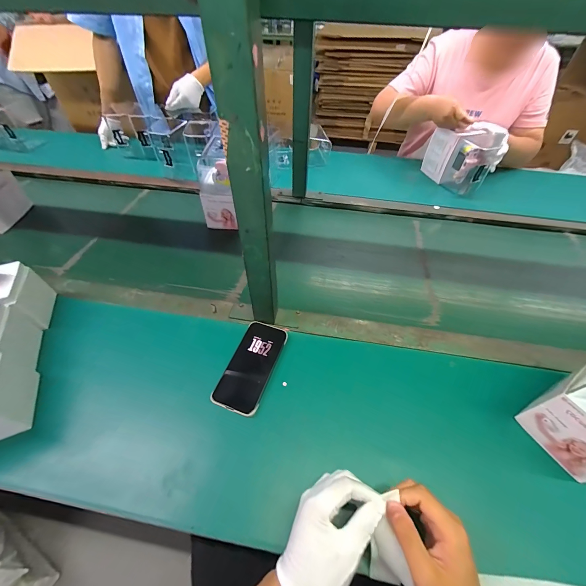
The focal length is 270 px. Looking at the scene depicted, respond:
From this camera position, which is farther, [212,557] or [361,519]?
[212,557]

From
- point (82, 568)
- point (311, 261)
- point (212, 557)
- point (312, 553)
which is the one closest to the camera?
point (312, 553)

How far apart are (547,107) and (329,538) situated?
130.7 cm

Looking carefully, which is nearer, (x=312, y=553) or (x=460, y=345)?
(x=312, y=553)

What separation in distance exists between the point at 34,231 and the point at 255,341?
2.560 ft

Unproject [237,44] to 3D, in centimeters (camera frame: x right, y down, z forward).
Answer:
(-4.5, -20.3, 22.3)

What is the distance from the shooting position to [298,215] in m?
0.857

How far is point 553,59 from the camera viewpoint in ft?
2.736

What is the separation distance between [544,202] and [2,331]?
1620 mm

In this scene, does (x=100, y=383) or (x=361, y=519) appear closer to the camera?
(x=361, y=519)

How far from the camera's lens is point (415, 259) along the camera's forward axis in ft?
2.453

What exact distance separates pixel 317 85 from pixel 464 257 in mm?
2296

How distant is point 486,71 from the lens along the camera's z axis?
87.1 centimetres

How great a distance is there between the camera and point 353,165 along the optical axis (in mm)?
933

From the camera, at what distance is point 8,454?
0.392 metres

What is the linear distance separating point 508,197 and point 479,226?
399mm

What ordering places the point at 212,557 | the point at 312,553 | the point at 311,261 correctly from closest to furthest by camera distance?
the point at 312,553
the point at 212,557
the point at 311,261

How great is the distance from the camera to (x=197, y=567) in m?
0.428

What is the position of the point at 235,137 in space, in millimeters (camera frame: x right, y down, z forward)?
(-58, -158, 277)

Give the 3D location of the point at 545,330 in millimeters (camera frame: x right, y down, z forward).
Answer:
(458, 69, 497)

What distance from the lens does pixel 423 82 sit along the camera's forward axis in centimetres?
91.2

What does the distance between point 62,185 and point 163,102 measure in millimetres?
494

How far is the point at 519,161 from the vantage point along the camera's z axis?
0.981 meters
